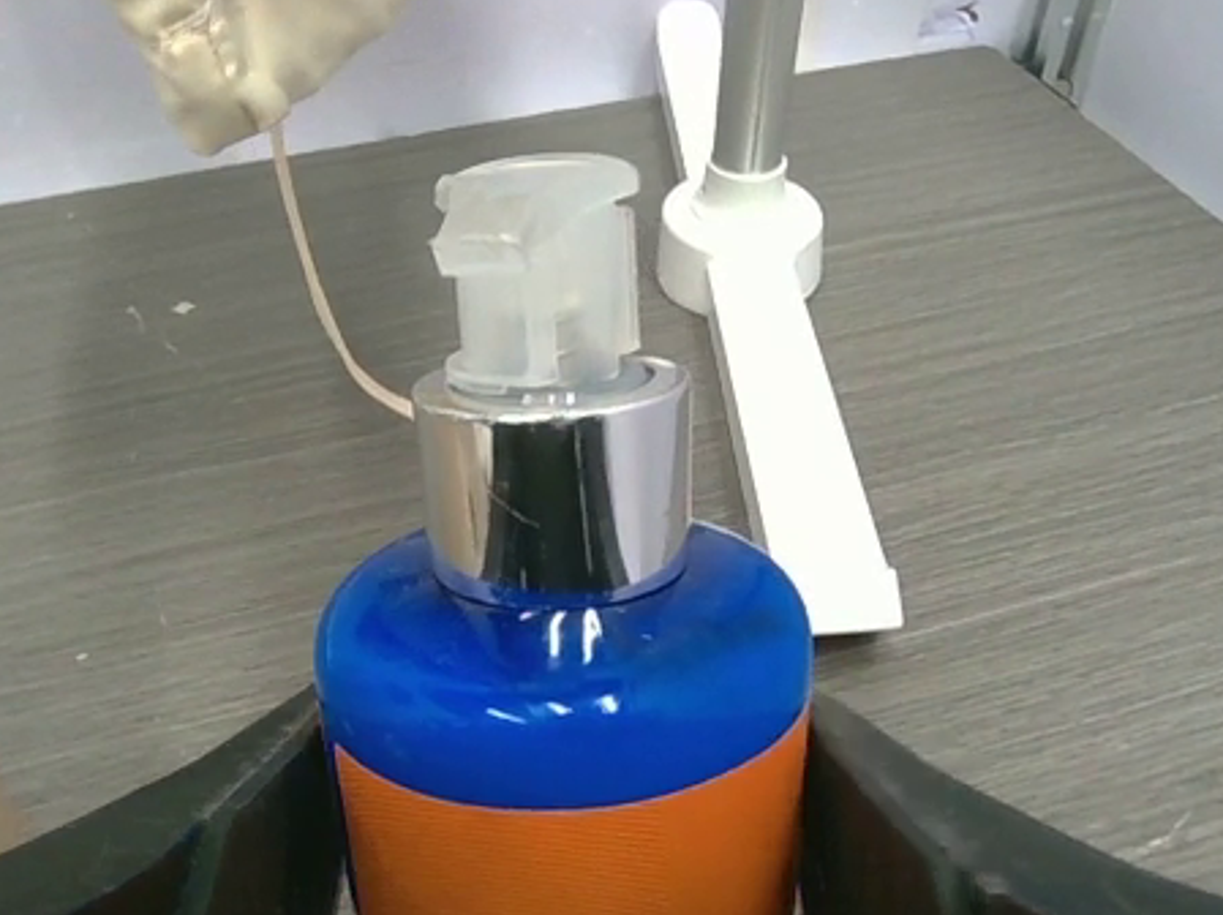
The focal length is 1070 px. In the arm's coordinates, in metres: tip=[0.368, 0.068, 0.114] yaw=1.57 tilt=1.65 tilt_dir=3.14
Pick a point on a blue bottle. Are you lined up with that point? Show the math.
Blue bottle: at (562, 673)
Going straight down, the gripper lands at: (566, 706)
Error right in the picture: about 0.003 m
Error up in the picture: about -0.030 m, after correcting for the viewing angle (in raw pixels, the point is above the landing spot)
Picture right, in the arm's axes = (cos(yaw), sin(yaw)) = (cos(1.57), sin(1.57)) = (0.001, 1.000)
Picture up, in the arm's axes = (-sin(yaw), cos(yaw)) = (-1.000, 0.001)
Move = error right * picture right + error up * picture up = 0.003 * (0.001, 1.000) + (-0.030) * (-1.000, 0.001) = (0.030, 0.003) m
Goal = tip + move = (0.368, 0.068) + (0.030, 0.003) = (0.398, 0.071) m
Length of the move = sqrt(0.030^2 + 0.003^2) = 0.030 m
Lined up (within 0.02 m)? 0.030 >= 0.02, so no
